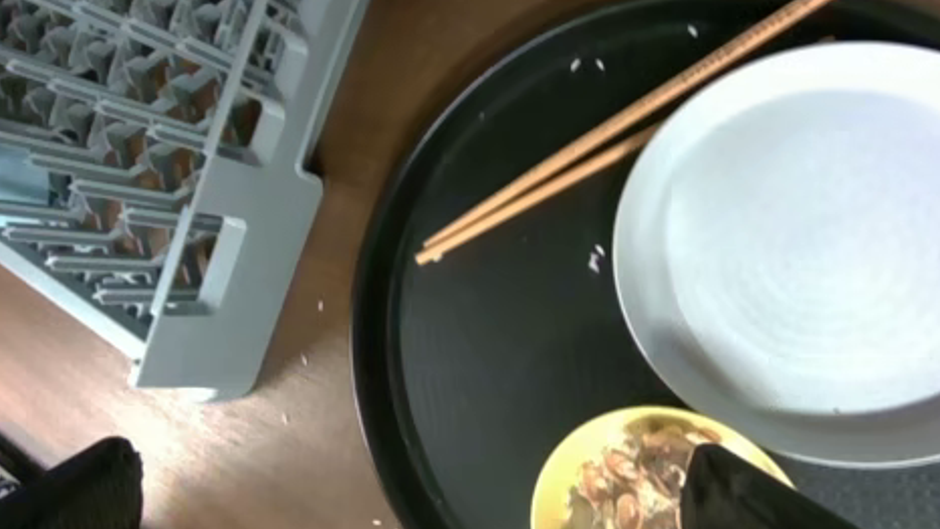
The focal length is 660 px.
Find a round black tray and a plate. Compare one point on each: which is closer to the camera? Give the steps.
Round black tray: pixel (497, 358), depth ≈ 37.6 cm
Plate: pixel (838, 217), depth ≈ 30.2 cm
Compare the depths: 30.2 < 37.6
Answer: plate
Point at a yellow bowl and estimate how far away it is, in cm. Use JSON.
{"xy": [577, 449], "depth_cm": 32.1}
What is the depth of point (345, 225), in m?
0.43
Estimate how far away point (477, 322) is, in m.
0.38
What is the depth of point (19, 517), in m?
0.07
